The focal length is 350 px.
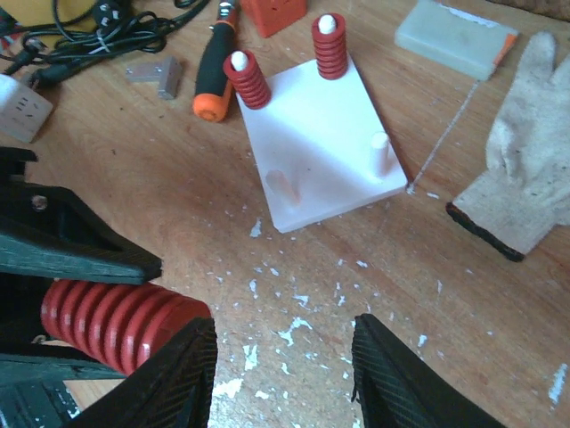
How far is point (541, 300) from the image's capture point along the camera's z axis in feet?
0.838

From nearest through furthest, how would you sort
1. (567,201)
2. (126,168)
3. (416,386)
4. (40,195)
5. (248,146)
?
(416,386)
(40,195)
(567,201)
(248,146)
(126,168)

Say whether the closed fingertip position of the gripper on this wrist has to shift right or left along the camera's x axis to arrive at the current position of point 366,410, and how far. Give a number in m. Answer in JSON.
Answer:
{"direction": "right", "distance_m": 0.019}

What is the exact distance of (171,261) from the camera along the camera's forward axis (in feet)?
1.097

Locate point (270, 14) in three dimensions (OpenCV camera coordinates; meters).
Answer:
(-0.012, -0.209, 0.364)

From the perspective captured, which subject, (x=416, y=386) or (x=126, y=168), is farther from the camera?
(x=126, y=168)

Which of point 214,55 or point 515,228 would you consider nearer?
point 515,228

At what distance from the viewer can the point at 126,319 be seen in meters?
0.107

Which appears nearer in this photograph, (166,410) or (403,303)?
(166,410)

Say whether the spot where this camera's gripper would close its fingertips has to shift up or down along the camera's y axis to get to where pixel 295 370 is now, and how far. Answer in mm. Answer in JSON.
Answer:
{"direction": "down", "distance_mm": 95}

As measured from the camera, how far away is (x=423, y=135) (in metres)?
0.315

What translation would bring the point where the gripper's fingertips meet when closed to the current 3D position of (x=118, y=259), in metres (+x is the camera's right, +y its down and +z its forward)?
(-0.057, -0.017, 0.022)

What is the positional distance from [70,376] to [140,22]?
43.4cm

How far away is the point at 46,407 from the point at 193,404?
33.8 cm

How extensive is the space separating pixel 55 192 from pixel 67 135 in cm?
32.3

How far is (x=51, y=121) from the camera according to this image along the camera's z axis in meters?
0.430

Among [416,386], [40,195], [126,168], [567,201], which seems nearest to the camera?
[416,386]

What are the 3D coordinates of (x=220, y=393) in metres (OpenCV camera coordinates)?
(-0.052, 0.151, 0.287)

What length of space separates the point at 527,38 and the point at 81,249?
397 millimetres

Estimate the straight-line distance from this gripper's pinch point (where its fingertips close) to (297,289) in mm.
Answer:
207

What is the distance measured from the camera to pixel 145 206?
360 millimetres

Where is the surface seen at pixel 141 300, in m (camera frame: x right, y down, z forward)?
(-0.045, 0.028, 0.111)

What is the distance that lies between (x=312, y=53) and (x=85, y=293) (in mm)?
336

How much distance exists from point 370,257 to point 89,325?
0.228 metres

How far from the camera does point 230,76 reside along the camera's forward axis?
0.304 metres

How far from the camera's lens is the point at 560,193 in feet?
0.842

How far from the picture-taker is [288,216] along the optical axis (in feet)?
1.003
